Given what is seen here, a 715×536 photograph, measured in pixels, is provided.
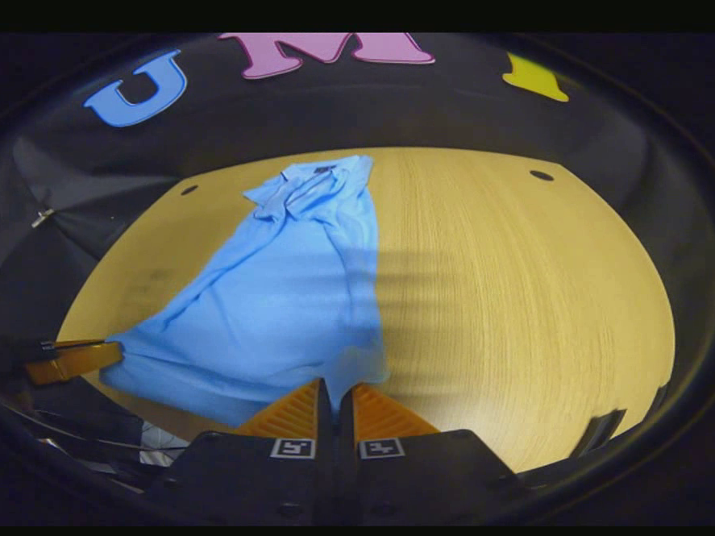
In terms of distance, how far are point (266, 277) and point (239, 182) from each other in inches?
15.92

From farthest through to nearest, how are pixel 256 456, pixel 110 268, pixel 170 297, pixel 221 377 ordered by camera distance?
1. pixel 110 268
2. pixel 170 297
3. pixel 221 377
4. pixel 256 456

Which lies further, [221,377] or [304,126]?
[304,126]

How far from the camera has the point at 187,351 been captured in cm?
22.7

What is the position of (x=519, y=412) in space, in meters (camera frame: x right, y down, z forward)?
(0.140, 0.125, 0.156)

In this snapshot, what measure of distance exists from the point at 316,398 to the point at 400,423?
0.04m

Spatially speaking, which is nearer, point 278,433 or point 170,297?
point 278,433

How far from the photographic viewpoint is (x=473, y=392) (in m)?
0.18

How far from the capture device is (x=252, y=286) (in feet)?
0.98

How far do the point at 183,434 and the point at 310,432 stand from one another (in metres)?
0.20

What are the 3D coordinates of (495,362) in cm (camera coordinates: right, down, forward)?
(12.3, 8.7, 19.5)

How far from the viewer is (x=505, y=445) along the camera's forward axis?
0.14 meters

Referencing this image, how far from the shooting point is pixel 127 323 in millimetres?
288

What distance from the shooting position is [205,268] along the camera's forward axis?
0.33 metres

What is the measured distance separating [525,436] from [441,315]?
15.3cm

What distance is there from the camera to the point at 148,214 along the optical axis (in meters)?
0.59

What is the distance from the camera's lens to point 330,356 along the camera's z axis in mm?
216

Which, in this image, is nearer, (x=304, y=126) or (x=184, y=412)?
(x=184, y=412)

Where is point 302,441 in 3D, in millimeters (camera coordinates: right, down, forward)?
(-16, 63, 67)

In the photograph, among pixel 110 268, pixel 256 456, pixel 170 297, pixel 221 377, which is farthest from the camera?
pixel 110 268

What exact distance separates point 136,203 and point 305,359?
39.08 inches

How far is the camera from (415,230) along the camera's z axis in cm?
34.0

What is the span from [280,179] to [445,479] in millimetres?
576
